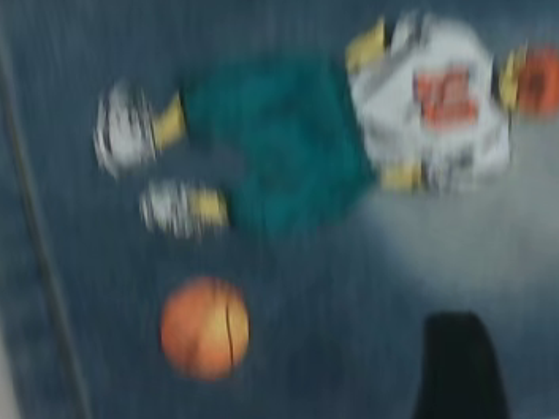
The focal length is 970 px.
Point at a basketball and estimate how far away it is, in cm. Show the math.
Position in the image: (206, 328)
Endpoints: (205, 277), (205, 380)
Size in pixels = 380 - 277 = 103 px
True size ≈ 2.7 cm
Distance = focal length * true size / size in pixels = 970 * 2.7 / 103 = 25.4 cm
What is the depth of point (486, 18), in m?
0.286
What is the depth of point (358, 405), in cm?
26.1
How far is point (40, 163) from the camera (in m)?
0.255
